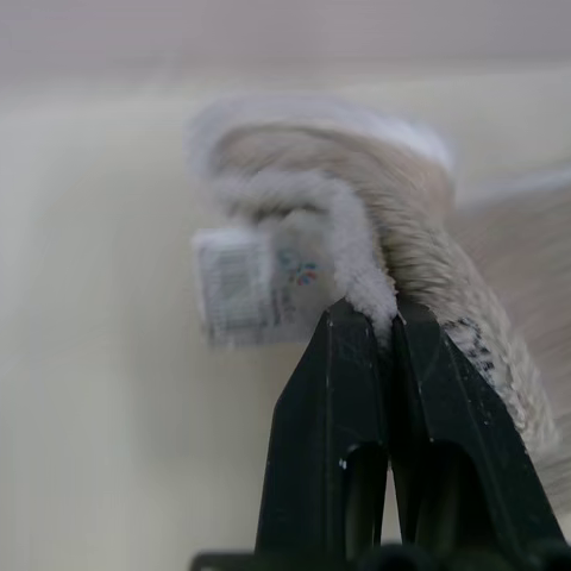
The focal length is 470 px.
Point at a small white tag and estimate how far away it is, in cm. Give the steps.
Position in the image: (267, 286)
Edge pixels: (263, 229), (272, 342)
Span in pixels = sqrt((272 - 263)**2 + (342 - 229)**2) = 113 px
Real span ~ 2.6 cm
Depth = focal length * real span / span in pixels = 470 * 2.6 / 113 = 10.8 cm
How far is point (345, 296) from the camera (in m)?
0.091
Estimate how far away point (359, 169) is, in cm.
10.8
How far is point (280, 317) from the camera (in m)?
0.108
